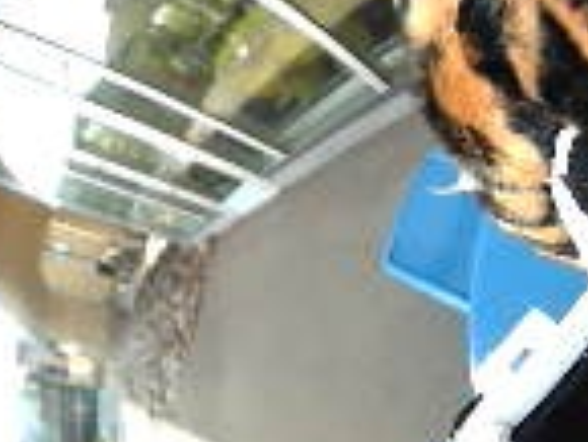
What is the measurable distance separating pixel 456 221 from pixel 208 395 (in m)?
3.301

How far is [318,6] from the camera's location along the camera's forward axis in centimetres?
145.5

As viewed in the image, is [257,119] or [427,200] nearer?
[427,200]

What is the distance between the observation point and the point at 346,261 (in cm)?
189.6

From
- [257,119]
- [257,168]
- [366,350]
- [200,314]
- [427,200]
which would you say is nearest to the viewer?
[427,200]

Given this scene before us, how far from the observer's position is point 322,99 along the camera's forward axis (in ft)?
6.693

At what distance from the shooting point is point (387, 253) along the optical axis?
1.013m

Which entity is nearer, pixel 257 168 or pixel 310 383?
pixel 310 383

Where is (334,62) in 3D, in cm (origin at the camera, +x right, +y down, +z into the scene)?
(19.6, -94.5, 175.0)

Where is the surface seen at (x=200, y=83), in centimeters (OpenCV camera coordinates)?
(-66.6, -92.4, 206.2)

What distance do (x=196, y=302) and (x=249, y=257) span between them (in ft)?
4.929

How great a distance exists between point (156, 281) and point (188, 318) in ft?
5.514

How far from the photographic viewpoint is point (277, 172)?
2698 millimetres

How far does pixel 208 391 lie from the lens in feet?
10.382

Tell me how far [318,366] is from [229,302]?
1.692m

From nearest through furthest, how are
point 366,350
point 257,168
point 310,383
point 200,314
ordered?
point 366,350
point 310,383
point 257,168
point 200,314

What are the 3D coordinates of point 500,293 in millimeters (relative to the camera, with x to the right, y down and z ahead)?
(304, 108, 383)

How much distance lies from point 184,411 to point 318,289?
311.6cm

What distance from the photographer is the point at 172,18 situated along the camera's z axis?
5.287ft

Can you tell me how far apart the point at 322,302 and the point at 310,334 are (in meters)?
0.235

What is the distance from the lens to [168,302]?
5.047 metres

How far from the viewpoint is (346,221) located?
202.4cm

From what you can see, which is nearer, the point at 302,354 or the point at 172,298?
the point at 302,354
